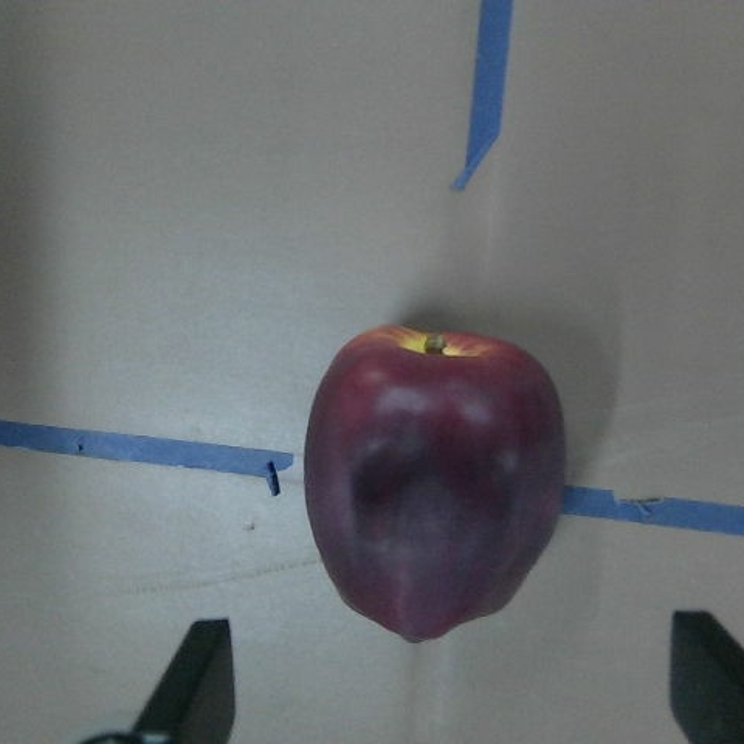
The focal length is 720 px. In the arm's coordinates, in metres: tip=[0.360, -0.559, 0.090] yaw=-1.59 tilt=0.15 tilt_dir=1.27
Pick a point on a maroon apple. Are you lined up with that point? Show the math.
Maroon apple: at (434, 481)
Spot straight below the gripper: (454, 584)
Gap right in the picture ≈ -0.005 m
Gap up in the picture ≈ 0.028 m
Picture right, in the arm's axes = (cos(yaw), sin(yaw)) = (cos(-1.59), sin(-1.59)) = (-0.019, -1.000)
Picture up, in the arm's axes = (-sin(yaw), cos(yaw)) = (1.000, -0.019)
Move = gap right × picture right + gap up × picture up = -0.005 × (-0.019, -1.000) + 0.028 × (1.000, -0.019) = (0.028, 0.004) m
New position = tip + move = (0.360, -0.559) + (0.028, 0.004) = (0.388, -0.555) m
Distance to move = √(0.028² + 0.004²) = 0.028 m
Lined up (within 0.02 m)? 0.028 ≥ 0.02, so no
